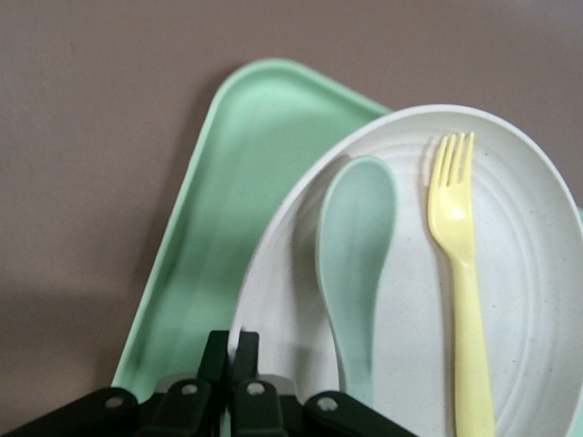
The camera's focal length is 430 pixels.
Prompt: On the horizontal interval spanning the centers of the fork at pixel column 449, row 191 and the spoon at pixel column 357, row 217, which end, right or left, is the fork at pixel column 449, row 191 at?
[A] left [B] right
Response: B

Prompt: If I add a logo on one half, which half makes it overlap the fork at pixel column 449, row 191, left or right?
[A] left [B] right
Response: B

